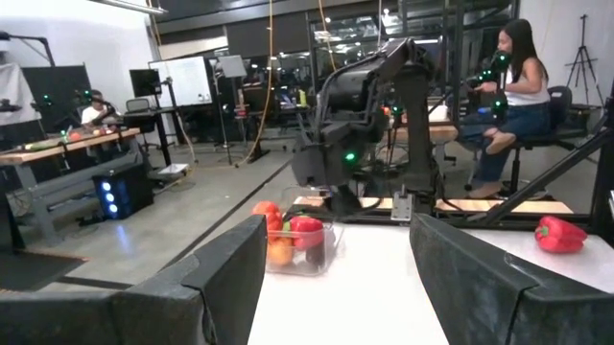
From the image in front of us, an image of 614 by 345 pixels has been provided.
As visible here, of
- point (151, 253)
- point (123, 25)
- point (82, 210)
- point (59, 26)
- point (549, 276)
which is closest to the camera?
point (549, 276)

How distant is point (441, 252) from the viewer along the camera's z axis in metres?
0.085

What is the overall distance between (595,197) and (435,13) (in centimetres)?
414.2

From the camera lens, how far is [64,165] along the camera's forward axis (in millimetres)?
3014

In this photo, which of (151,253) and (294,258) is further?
(151,253)

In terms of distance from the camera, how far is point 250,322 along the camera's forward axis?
8.7 centimetres

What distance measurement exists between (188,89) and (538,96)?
4.188 meters

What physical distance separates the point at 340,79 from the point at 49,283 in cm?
276.8

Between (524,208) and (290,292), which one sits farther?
(524,208)

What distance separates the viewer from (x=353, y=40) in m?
4.510

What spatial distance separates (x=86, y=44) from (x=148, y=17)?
114.6 cm

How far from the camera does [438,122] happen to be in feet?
6.814

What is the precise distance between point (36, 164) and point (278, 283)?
3316mm

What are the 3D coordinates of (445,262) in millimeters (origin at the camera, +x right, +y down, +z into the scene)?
(36, 23, 83)

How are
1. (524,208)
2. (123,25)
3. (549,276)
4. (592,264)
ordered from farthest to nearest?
1. (123,25)
2. (524,208)
3. (592,264)
4. (549,276)

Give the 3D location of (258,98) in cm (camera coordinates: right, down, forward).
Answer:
(-70.8, -105.8, 425.2)

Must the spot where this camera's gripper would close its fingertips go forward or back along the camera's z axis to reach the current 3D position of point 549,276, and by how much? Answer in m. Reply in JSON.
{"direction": "back", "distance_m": 0.046}

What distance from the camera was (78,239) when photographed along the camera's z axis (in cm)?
287.1

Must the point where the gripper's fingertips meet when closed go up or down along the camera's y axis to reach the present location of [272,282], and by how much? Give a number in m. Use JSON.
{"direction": "down", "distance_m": 0.200}

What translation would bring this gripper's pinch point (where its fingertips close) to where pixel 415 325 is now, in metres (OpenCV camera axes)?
(0.159, 0.222, 0.385)

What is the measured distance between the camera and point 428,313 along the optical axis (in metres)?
0.514

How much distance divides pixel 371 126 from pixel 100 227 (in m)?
3.439

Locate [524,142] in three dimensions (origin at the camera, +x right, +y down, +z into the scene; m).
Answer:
(1.555, -0.241, 2.234)

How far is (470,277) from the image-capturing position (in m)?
0.073

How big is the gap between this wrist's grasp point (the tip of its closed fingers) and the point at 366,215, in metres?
0.767

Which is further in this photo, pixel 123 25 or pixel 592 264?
pixel 123 25

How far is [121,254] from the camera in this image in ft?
8.282
